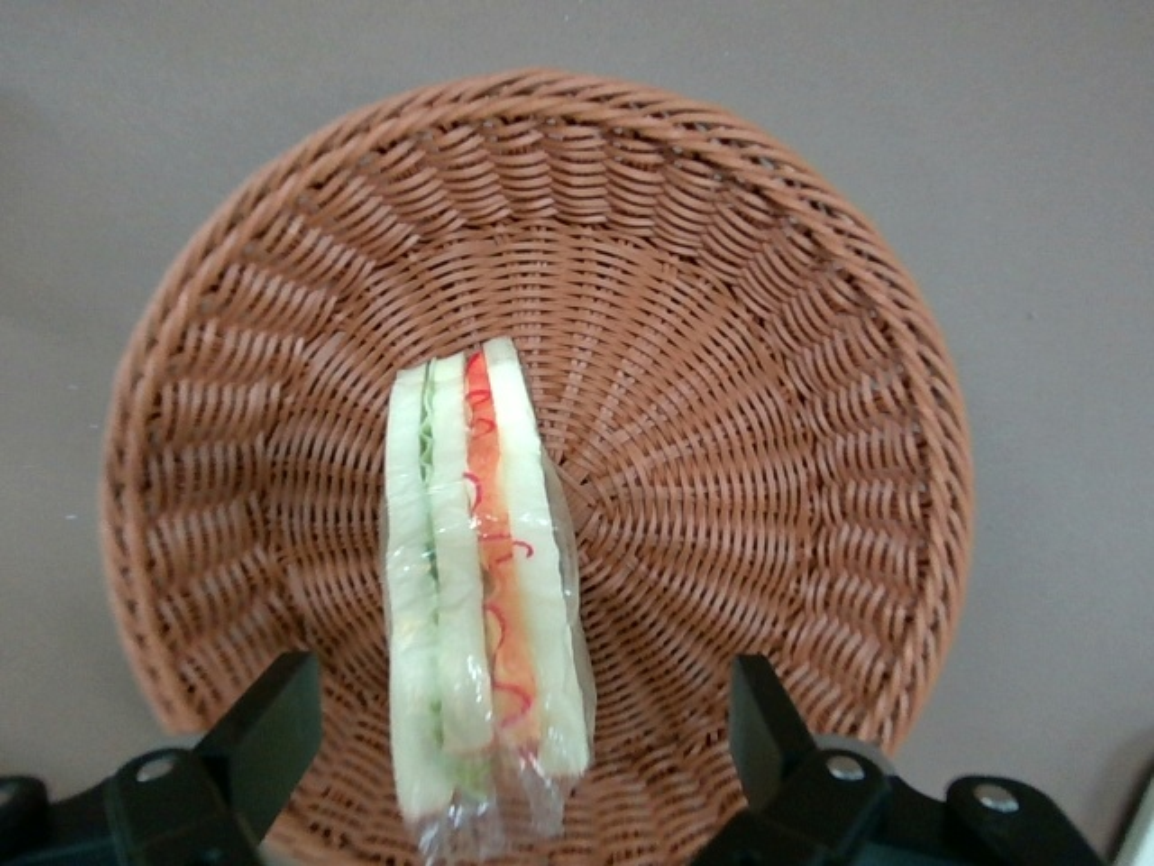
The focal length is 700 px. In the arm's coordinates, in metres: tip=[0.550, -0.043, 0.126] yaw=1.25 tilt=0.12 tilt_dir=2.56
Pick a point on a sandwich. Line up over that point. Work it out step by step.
Sandwich: pixel (480, 598)
Going straight down, the gripper lands at: (532, 645)
Offset right in the image ≈ -0.013 m
Offset up in the image ≈ 0.011 m
Image right, in the arm's axes = (cos(yaw), sin(yaw)) = (cos(1.25), sin(1.25)) = (0.315, 0.949)
Image up, in the arm's axes = (-sin(yaw), cos(yaw)) = (-0.949, 0.315)
Move = offset right × image right + offset up × image up = -0.013 × (0.315, 0.949) + 0.011 × (-0.949, 0.315) = (-0.015, -0.009) m
Goal = tip + move = (0.550, -0.043) + (-0.015, -0.009) = (0.535, -0.052) m
Length of the move = √((-0.015)² + (-0.009)²) = 0.017 m
Lined up already (within 0.02 m)? 0.017 < 0.02, so yes
